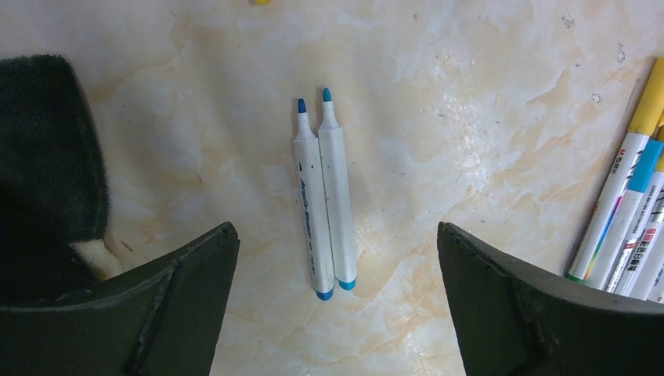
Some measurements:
The distance separating the blue-tipped pen at x=301, y=101 from the fingertips is 3 inches.
Along the gripper's pointing direction, the white marker pen at x=330, y=132 lies ahead of the fingertips by 2 inches.
Measured left/right from the fingertips, the yellow cap at x=637, y=128 sits 7 inches to the right.
